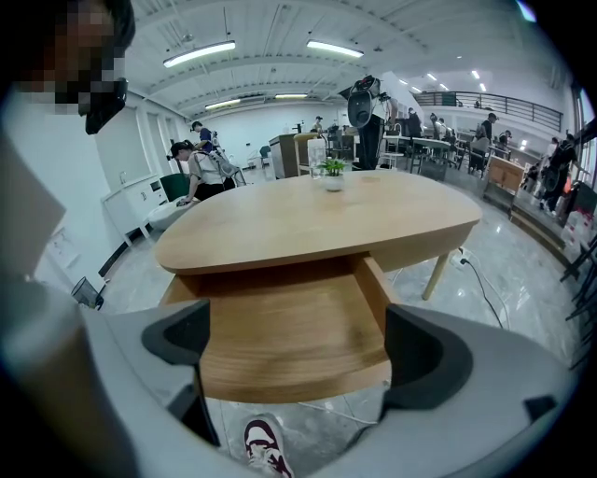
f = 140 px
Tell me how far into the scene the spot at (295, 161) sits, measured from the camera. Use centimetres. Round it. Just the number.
174
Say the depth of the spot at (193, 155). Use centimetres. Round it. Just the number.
120
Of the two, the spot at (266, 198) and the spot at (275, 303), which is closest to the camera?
spot at (275, 303)
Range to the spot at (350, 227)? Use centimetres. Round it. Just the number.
22
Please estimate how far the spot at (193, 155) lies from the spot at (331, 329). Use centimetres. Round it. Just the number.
185
